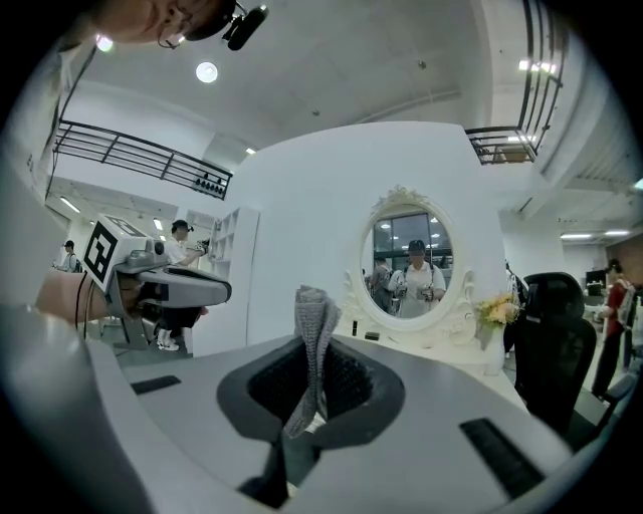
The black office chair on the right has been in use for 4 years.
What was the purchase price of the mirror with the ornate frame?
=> The photo cannot show its price.
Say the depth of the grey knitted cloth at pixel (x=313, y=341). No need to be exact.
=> 0.1 m
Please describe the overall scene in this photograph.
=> A gripper holds a grey textured cloth in the foreground, facing a white vanity table with an ornate oval mirror and a vase of flowers. Several people are visible around the bright, white-walled room, some reflected in the mirror. A black office chair stands on the right, and dark railings run along an upper level.
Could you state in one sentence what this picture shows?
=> The picture shows a wide-angle view from a gripper holding a grey cloth in front of a white vanity with an oval mirror, in a bright indoor space with several people.
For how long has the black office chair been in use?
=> 4 years.
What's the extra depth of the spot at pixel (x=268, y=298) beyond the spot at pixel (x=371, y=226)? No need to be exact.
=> 0.5 m
